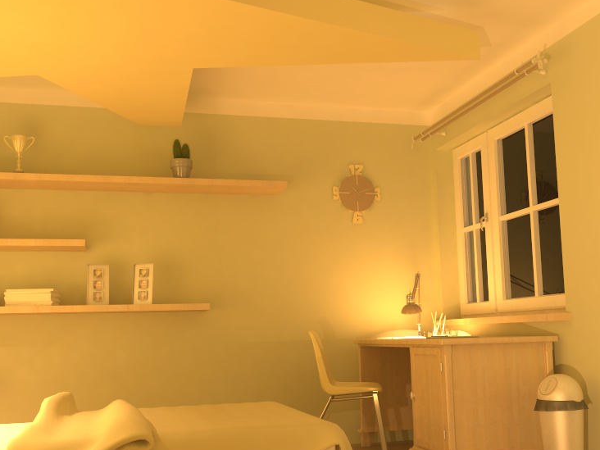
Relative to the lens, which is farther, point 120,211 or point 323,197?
point 323,197

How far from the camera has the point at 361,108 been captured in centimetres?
537

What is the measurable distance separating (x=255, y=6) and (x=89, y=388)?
2.72 meters

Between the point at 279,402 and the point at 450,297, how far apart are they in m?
1.45

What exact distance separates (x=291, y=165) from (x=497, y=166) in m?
1.42

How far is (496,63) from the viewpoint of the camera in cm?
453

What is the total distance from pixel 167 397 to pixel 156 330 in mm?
443

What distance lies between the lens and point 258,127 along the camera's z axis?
16.9ft

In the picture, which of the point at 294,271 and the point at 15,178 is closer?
the point at 15,178

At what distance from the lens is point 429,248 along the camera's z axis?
5.34m

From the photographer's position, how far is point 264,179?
16.7 feet

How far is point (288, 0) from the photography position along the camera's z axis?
127 inches

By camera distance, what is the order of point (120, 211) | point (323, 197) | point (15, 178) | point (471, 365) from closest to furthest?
point (471, 365) < point (15, 178) < point (120, 211) < point (323, 197)

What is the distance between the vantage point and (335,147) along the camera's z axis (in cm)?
528

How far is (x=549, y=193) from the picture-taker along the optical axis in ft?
13.9

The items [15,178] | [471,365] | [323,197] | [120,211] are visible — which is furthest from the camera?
[323,197]

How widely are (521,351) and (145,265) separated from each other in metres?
2.34

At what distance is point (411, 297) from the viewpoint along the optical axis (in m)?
4.73

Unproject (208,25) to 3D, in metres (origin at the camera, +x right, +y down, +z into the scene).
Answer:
(-0.41, -0.89, 3.31)

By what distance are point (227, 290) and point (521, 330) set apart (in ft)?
6.34

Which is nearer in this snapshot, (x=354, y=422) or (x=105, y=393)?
(x=105, y=393)

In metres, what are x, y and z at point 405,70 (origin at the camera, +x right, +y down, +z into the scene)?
(0.67, -0.97, 4.62)

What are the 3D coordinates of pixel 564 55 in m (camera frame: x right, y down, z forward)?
(1.41, -0.90, 3.88)
